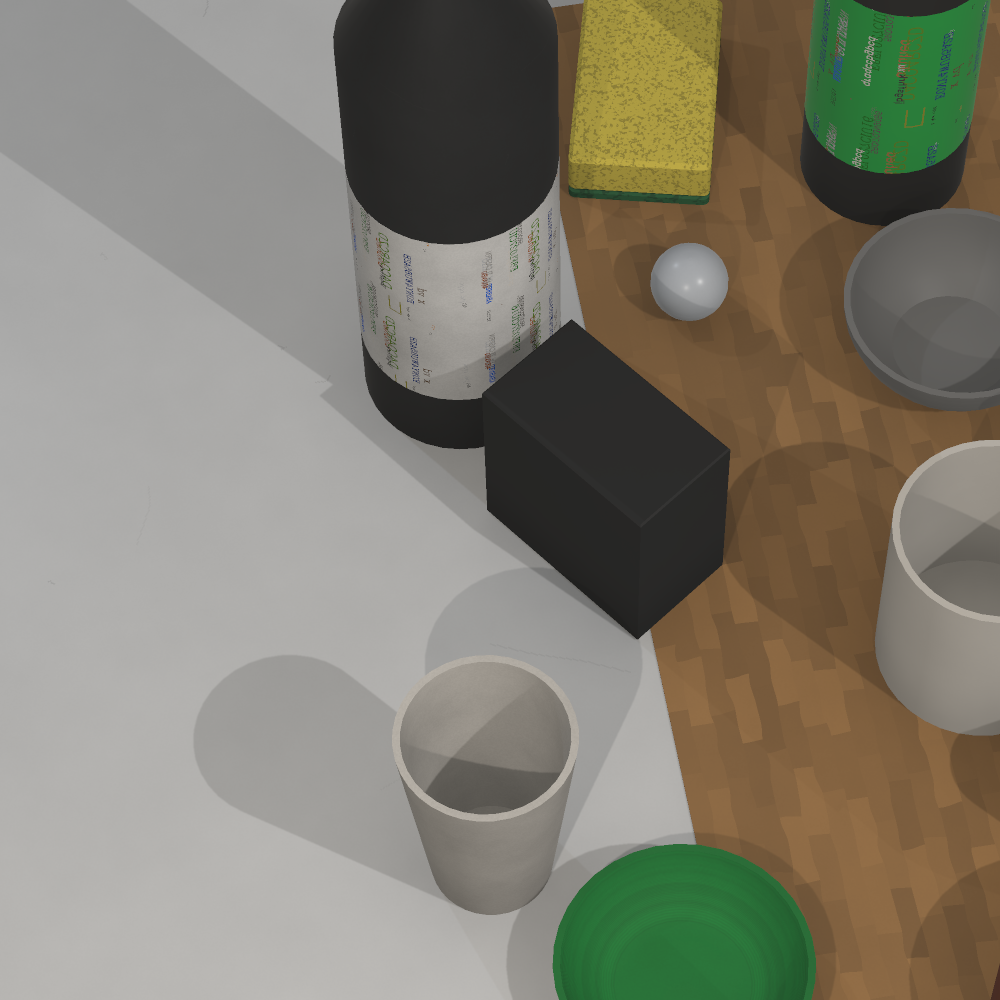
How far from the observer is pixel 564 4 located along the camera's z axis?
1.666 metres

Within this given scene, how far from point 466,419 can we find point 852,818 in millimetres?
244

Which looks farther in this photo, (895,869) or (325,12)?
(325,12)

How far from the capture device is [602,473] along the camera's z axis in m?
1.416

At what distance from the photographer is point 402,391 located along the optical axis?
1511 mm

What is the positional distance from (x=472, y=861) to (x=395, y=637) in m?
0.153

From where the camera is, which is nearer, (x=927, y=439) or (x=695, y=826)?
(x=695, y=826)

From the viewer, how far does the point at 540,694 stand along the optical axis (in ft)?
4.464

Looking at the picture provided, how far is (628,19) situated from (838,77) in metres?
0.141

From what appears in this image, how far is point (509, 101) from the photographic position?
1.340m

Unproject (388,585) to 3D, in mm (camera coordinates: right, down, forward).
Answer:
(-48, 37, 1501)

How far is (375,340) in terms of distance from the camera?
1.496 metres

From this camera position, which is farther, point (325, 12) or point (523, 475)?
point (325, 12)

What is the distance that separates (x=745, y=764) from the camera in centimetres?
145.2

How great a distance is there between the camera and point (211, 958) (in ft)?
4.631

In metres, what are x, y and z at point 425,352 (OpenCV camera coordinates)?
(-0.032, -0.062, 1.474)

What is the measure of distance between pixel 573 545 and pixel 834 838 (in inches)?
6.48
